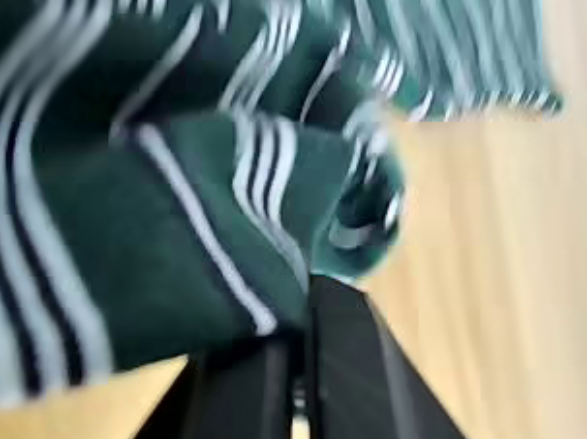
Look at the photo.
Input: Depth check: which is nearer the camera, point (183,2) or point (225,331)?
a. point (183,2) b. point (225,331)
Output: b
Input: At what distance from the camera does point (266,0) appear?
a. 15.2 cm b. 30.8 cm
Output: a
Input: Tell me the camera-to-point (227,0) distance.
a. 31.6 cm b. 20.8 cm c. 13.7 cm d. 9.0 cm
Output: c
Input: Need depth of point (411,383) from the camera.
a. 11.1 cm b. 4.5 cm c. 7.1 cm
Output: c
